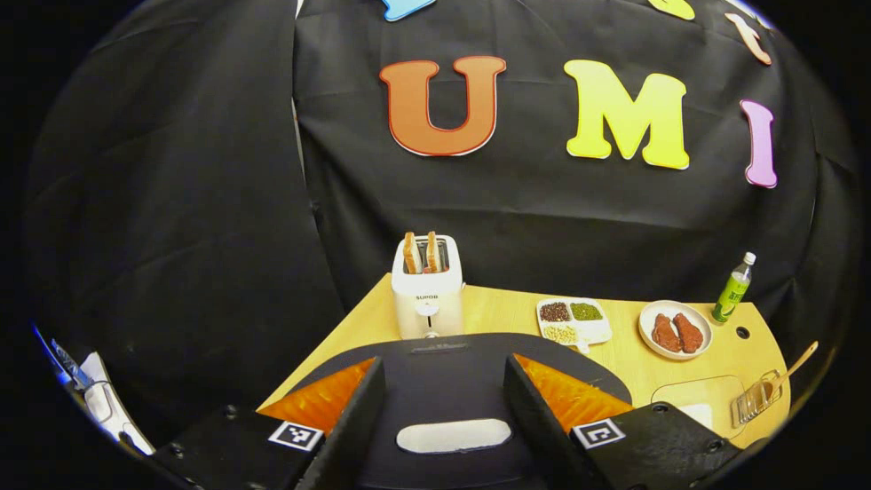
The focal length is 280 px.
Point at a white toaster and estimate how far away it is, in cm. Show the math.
Location: (428, 291)
Endpoints: (392, 290), (463, 283)
Size in pixels = sqrt((463 - 392)^2 + (290 - 283)^2) = 71 px
True size: about 11.5 cm
Depth = focal length * true size / size in pixels = 280 * 11.5 / 71 = 45.4 cm
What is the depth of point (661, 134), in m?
0.526
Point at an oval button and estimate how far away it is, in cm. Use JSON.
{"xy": [475, 433], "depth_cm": 11.1}
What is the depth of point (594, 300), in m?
0.586
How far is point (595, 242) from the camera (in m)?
0.692
